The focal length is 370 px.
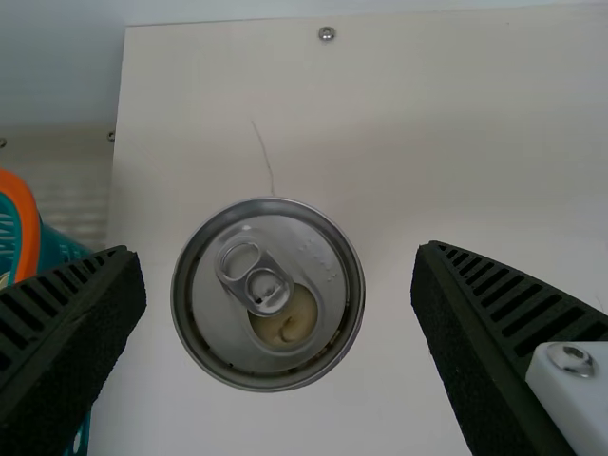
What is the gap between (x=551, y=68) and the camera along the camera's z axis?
301 mm

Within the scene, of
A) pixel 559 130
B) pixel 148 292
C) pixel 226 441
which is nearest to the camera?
pixel 226 441

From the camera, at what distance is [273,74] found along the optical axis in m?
0.300

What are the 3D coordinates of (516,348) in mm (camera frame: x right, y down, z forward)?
(42, 25, 73)

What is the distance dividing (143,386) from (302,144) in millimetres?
202

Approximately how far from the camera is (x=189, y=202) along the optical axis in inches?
10.80

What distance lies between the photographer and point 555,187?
0.276 metres

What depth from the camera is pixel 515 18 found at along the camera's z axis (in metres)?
0.313

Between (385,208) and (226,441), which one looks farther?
(385,208)

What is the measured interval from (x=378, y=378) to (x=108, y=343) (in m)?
0.193

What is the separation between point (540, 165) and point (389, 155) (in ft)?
0.377

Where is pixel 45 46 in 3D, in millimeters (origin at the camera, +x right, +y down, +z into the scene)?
(-234, -159, 332)

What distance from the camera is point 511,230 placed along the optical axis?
26.8cm

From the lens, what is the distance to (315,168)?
28.0 centimetres

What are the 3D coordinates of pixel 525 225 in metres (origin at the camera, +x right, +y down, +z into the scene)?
(0.162, 0.003, 0.269)

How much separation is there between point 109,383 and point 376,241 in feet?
0.673

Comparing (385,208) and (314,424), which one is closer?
(314,424)

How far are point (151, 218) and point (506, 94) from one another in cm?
29.4

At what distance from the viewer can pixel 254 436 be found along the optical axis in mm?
236

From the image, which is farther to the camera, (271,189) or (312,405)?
(271,189)

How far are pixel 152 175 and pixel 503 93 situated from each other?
0.284m

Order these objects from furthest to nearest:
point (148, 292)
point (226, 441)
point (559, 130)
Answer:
point (559, 130) → point (148, 292) → point (226, 441)

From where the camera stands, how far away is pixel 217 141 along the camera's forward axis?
0.286 meters
